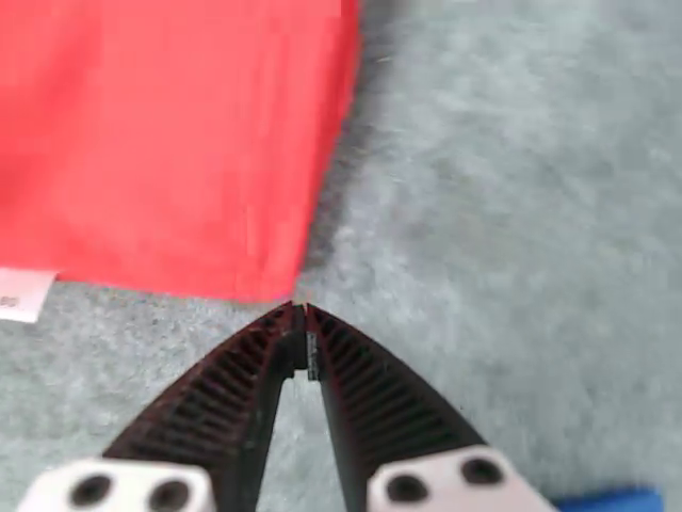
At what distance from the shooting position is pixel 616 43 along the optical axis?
5.82 inches

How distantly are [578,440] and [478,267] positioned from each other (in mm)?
90

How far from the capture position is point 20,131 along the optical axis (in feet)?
0.458

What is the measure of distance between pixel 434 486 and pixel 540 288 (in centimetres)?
11.9

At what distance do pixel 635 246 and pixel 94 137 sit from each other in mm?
180

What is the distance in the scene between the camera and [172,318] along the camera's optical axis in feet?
0.568

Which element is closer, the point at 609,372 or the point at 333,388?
the point at 333,388

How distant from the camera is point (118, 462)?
0.259 ft

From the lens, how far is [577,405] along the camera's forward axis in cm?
19.3

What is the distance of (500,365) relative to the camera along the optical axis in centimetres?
18.5

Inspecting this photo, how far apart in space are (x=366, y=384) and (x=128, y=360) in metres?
0.113

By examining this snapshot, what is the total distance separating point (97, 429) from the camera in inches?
7.41

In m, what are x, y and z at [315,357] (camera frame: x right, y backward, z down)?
(-0.005, -0.121, 0.027)

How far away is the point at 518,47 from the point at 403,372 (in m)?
0.106

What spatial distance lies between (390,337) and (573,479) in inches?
4.19

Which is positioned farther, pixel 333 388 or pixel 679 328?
pixel 679 328

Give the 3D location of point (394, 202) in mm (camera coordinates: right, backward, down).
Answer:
(20, -163, -16)

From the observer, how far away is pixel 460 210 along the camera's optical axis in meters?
0.164

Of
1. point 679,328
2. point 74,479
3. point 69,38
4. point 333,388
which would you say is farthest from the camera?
point 679,328

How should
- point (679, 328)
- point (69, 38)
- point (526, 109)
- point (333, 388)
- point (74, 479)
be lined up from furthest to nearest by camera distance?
point (679, 328) > point (526, 109) > point (69, 38) > point (333, 388) > point (74, 479)

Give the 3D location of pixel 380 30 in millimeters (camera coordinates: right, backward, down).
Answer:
(14, -145, -65)

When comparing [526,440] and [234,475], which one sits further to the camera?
[526,440]

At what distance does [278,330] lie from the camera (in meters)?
0.121
